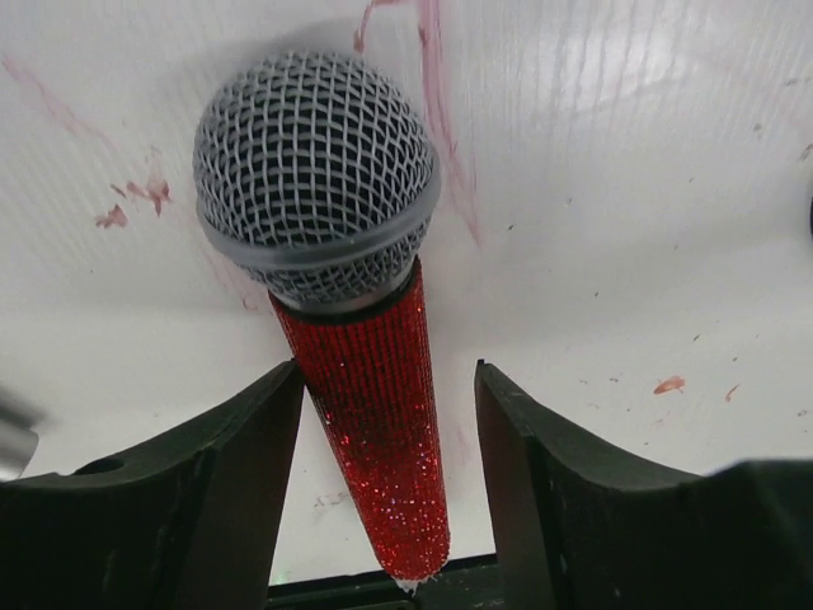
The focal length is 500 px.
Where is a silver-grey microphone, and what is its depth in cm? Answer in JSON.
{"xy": [318, 168], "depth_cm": 9.6}
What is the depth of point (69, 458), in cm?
21.0
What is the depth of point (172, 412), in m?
0.196
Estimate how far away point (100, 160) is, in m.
0.126
